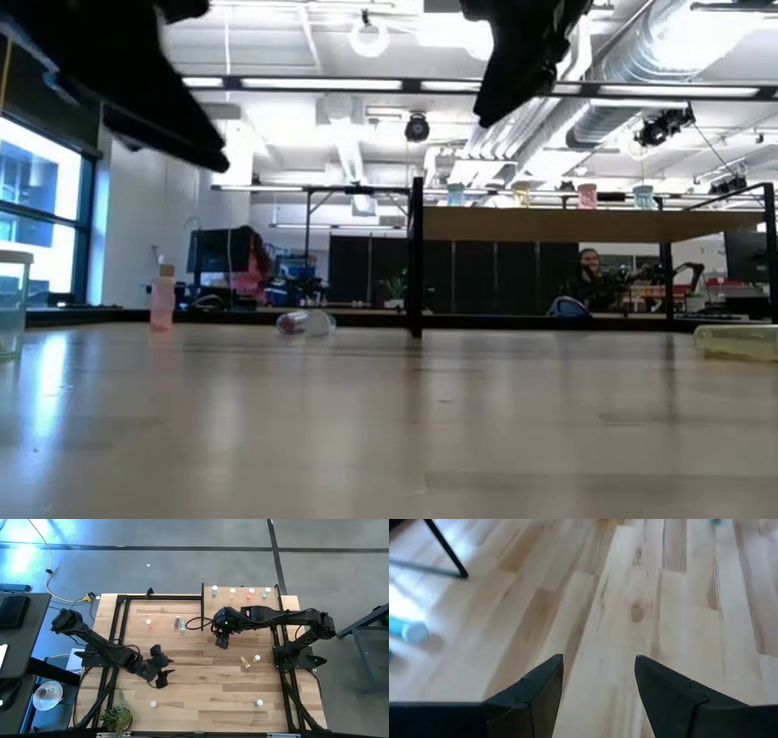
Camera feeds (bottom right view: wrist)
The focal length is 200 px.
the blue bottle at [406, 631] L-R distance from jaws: Left 8.6 in.
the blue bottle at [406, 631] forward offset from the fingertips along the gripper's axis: 4.6 in.
